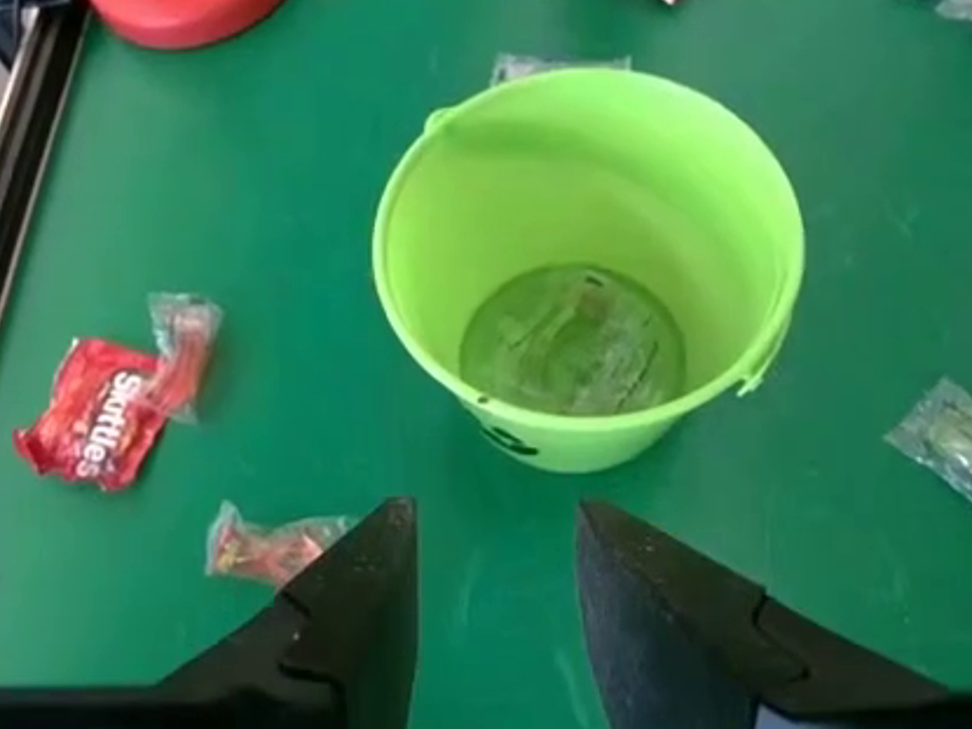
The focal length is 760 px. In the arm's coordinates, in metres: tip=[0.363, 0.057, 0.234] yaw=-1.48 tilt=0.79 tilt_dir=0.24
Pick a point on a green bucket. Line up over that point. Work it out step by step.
Green bucket: pixel (589, 169)
Where the gripper would land: (539, 670)
Error right in the image ≈ 0.035 m
Error up in the image ≈ 0.198 m
Image right, in the arm's axes = (cos(yaw), sin(yaw)) = (cos(-1.48), sin(-1.48)) = (0.091, -0.996)
Image up, in the arm's axes = (-sin(yaw), cos(yaw)) = (0.996, 0.091)
Move = error right * image right + error up * image up = 0.035 * (0.091, -0.996) + 0.198 * (0.996, 0.091) = (0.200, -0.017) m
Target = tip + move = (0.363, 0.057) + (0.200, -0.017) = (0.563, 0.040) m
Distance to move = sqrt(0.200^2 + (-0.017)^2) = 0.201 m
Already lined up (within 0.02 m)? 0.201 >= 0.02, so no
